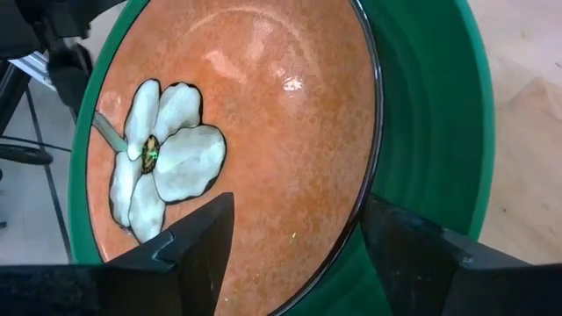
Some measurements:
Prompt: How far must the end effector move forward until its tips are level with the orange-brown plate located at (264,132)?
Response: 0.057 m

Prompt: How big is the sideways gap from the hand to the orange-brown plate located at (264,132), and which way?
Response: left 0.019 m

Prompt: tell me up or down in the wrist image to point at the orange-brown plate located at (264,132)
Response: up

